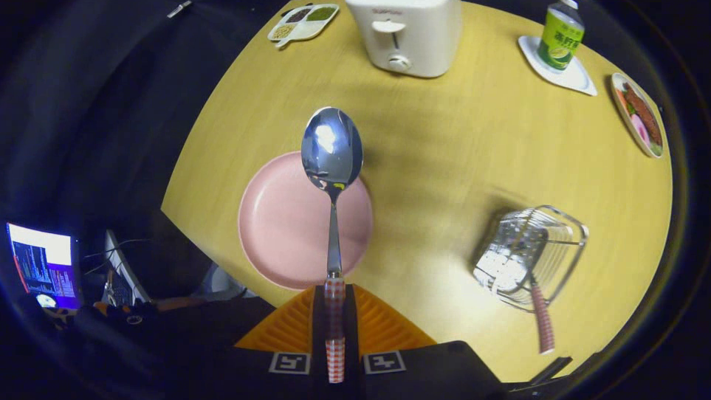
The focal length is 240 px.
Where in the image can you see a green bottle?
(560, 33)

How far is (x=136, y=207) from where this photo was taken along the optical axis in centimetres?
70.3

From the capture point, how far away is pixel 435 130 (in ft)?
0.977

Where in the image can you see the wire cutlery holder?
(534,252)

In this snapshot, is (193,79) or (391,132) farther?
(193,79)

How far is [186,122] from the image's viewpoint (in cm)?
74.6

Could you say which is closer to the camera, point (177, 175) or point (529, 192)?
point (529, 192)

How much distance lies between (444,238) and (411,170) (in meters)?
0.105

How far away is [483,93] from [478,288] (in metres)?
0.300

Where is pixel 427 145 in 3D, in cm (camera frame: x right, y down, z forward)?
(9.4, -8.0, 29.9)

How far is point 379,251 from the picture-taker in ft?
0.974

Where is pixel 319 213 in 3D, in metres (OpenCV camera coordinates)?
(-0.048, 0.021, 0.323)

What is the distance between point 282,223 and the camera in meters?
0.336

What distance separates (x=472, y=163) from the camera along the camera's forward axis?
0.908ft

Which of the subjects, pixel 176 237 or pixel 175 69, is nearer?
pixel 175 69

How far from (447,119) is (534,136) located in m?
0.130

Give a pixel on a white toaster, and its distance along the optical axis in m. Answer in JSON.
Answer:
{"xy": [406, 20], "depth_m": 0.191}

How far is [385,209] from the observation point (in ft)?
0.995

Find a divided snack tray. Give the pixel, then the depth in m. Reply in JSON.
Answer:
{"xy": [304, 23], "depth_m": 0.407}

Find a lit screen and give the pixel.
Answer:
[43,263]

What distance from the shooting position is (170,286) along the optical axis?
0.983 meters

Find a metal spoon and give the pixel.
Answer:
(332, 156)

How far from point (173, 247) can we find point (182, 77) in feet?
3.011
